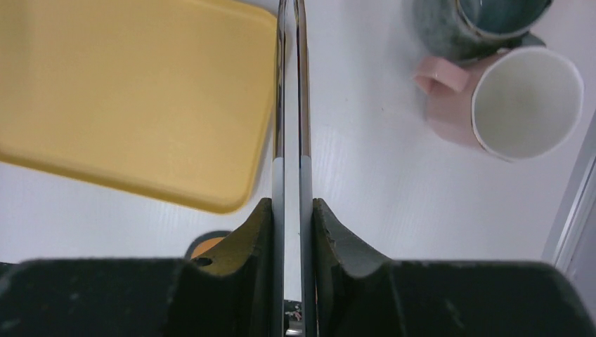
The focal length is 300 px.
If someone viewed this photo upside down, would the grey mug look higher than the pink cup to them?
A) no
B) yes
A
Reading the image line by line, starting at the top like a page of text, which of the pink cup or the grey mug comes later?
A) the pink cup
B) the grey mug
A
